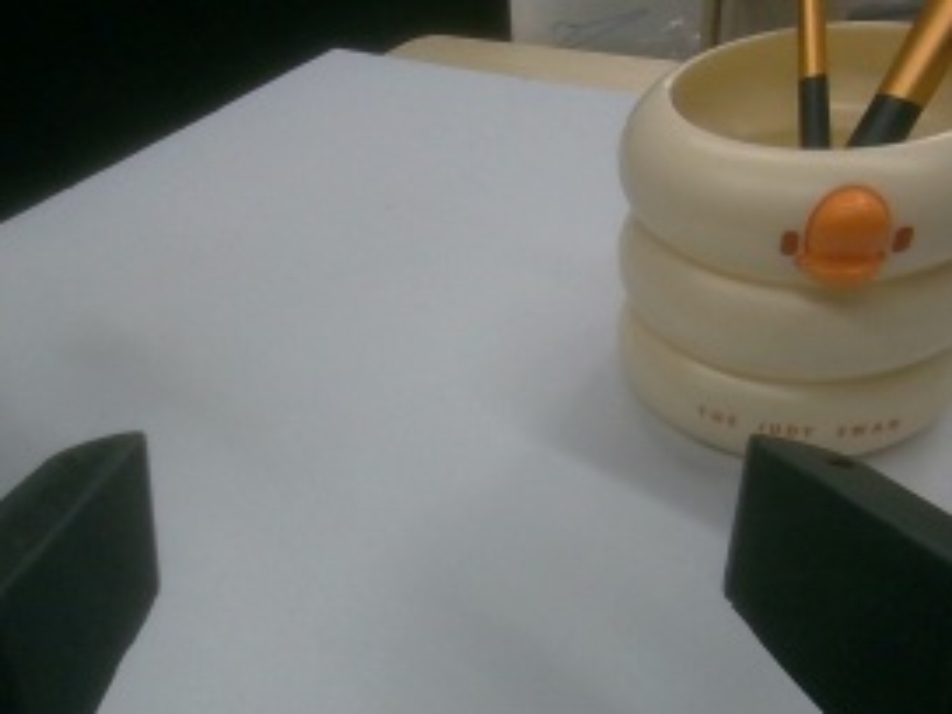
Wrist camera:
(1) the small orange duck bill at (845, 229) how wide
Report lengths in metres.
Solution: 0.019 metres
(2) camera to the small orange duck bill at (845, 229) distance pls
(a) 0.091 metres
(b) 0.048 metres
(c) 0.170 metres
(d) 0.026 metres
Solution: (c) 0.170 metres
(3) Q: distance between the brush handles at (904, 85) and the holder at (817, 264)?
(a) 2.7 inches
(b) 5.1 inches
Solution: (a) 2.7 inches
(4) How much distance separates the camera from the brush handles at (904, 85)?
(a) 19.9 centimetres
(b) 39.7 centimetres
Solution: (a) 19.9 centimetres
